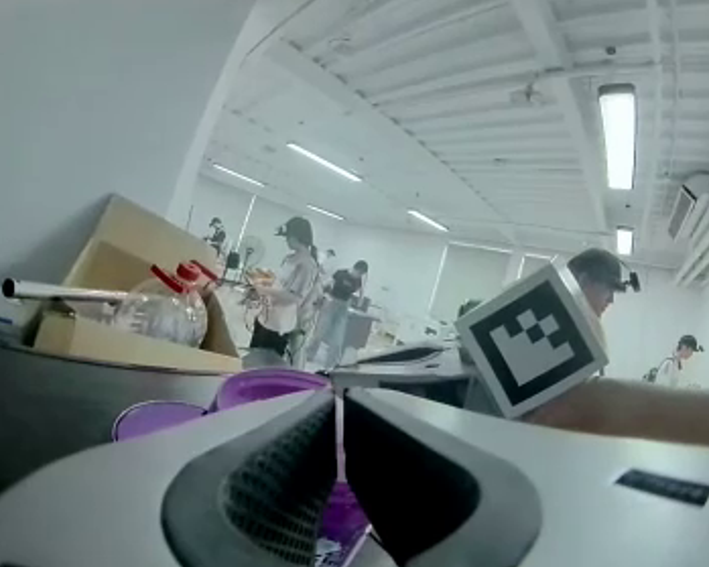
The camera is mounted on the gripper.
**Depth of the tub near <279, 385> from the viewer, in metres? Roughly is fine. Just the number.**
0.30

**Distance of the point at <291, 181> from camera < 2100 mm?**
nope

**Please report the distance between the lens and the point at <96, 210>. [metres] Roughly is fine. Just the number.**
1.02

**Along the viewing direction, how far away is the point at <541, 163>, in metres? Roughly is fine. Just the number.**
2.71

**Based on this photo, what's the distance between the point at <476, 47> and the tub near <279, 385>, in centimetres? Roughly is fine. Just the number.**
216

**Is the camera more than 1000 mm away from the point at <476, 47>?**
yep

